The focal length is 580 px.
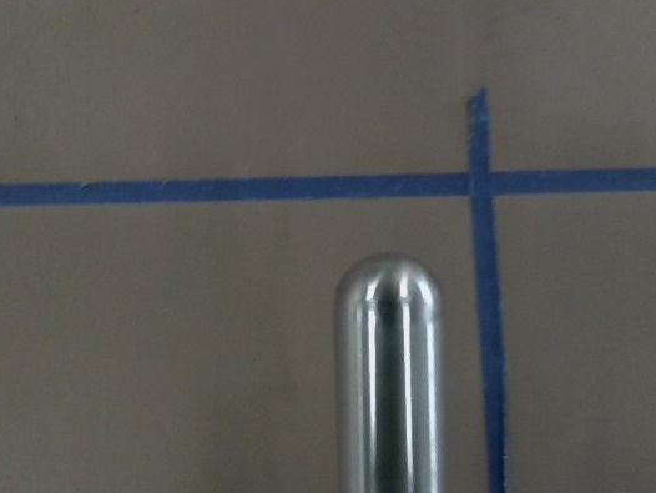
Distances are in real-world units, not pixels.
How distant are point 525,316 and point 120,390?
168 millimetres

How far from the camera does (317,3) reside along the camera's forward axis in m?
0.251

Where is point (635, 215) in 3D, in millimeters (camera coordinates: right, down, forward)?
(126, -13, 234)

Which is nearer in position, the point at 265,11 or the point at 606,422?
the point at 606,422

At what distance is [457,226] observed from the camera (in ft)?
0.781

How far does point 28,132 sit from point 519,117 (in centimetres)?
20.8

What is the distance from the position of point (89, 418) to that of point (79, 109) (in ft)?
0.425

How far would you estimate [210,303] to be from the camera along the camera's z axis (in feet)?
0.791

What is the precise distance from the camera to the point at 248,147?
24.6cm

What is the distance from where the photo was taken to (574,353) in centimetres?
23.1

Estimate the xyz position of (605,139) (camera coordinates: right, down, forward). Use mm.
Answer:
(115, -45, 238)

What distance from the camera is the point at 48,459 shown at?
0.785ft

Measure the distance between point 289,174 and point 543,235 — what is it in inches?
4.24

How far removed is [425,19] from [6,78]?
181mm

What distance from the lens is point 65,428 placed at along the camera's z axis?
24.0 cm

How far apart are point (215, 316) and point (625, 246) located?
17.1cm

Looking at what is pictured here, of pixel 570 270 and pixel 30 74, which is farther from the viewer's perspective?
pixel 30 74

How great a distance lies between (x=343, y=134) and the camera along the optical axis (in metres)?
0.244

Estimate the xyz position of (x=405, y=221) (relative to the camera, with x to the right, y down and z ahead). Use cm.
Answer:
(3.2, -1.0, 24.0)

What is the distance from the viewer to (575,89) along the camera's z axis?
24.0cm
